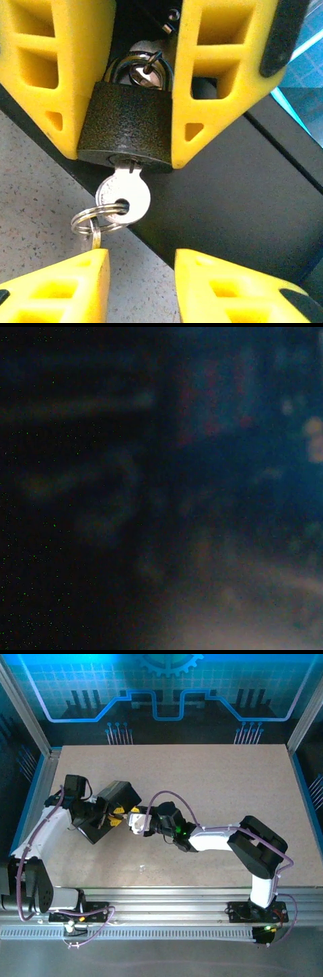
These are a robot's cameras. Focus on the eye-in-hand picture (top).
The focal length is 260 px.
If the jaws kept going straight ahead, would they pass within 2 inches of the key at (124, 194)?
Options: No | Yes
Yes
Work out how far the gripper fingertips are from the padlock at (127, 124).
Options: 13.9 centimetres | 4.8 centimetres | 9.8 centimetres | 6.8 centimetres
4.8 centimetres
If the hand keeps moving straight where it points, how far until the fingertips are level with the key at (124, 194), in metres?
0.007 metres
